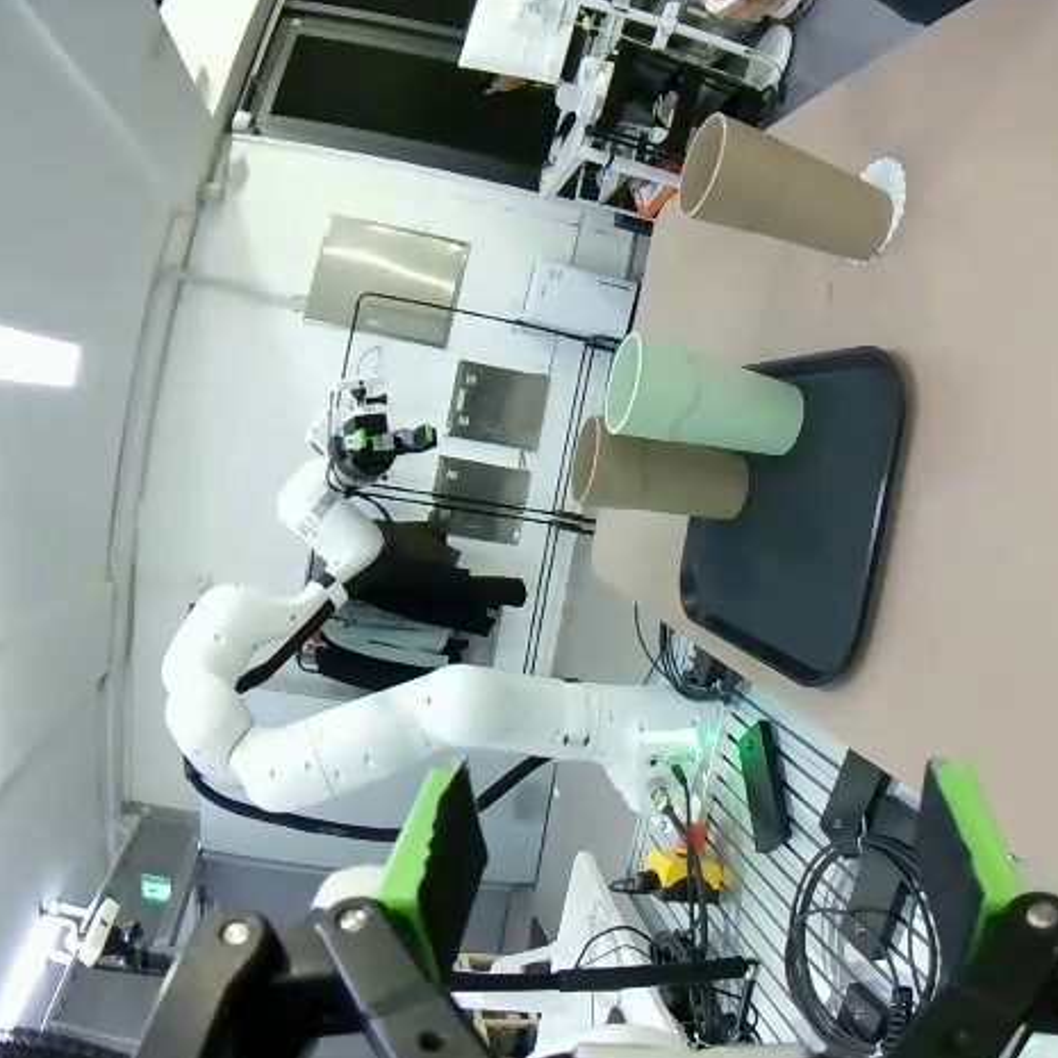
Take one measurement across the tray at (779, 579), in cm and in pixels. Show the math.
Real size ≈ 26.8 cm
Opposite edges: (756, 659), (835, 352)
Apparent size = √((835 - 756)² + (659 - 352)²) = 317 px
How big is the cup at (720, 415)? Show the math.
Real size ≈ 17.0 cm
Opposite edges: (611, 379), (795, 440)
Apparent size = √((795 - 611)² + (440 - 379)²) = 194 px
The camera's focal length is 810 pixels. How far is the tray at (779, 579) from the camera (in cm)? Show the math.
Distance from the camera = focal length · real size / apparent size = 810 · 26.8 / 317 = 68.5 cm
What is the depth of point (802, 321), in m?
0.734
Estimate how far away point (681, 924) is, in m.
1.029
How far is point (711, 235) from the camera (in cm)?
98.8
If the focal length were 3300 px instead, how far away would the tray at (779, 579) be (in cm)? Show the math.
Distance from the camera = focal length · real size / apparent size = 3300 · 26.8 / 317 = 279.0 cm
